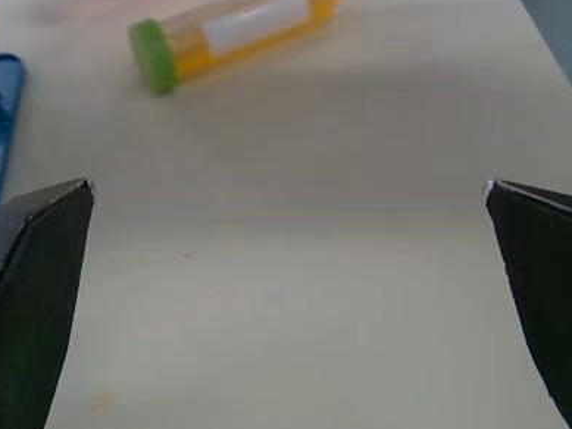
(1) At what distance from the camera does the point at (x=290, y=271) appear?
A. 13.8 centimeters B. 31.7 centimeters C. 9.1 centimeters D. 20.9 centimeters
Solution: D. 20.9 centimeters
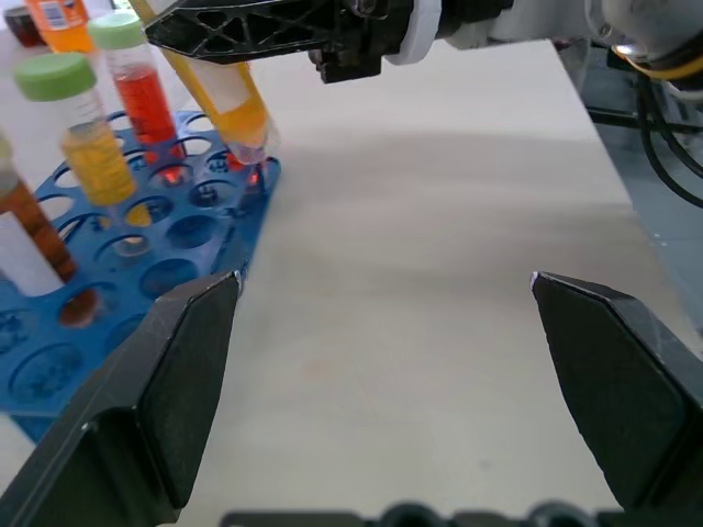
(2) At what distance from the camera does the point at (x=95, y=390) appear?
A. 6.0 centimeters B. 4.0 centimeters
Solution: A. 6.0 centimeters
